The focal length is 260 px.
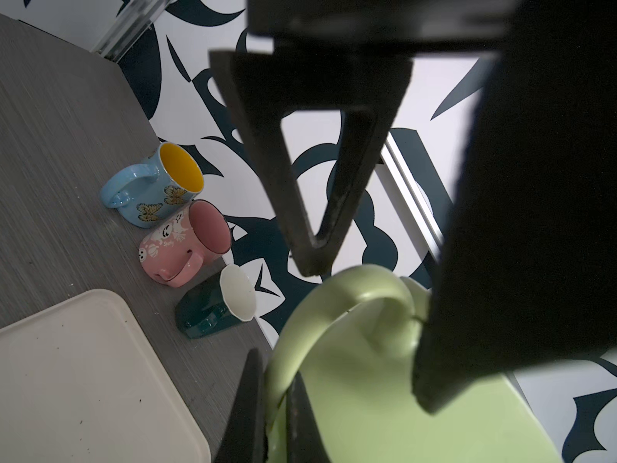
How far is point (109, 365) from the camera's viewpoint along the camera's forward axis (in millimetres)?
282

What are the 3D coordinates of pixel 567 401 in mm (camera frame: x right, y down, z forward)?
(491, 304, 535)

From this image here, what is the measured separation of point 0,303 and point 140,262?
15.9 centimetres

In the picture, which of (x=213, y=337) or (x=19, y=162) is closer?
(x=19, y=162)

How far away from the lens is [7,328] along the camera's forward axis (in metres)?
0.21

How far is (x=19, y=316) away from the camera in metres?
0.23

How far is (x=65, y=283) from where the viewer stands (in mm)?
279

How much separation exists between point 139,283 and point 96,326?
0.277 feet

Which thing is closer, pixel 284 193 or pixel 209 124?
pixel 284 193

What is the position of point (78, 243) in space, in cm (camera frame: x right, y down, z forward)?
(-29.7, 1.4, 31.0)

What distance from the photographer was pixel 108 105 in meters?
0.46

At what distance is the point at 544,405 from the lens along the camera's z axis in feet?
1.79

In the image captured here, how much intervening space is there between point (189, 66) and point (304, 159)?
12.40 inches

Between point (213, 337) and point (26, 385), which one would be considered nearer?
point (26, 385)

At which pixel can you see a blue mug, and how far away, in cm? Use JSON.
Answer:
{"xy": [151, 188], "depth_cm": 35.3}

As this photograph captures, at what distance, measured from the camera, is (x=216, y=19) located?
1.706ft

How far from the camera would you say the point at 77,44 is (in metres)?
0.51
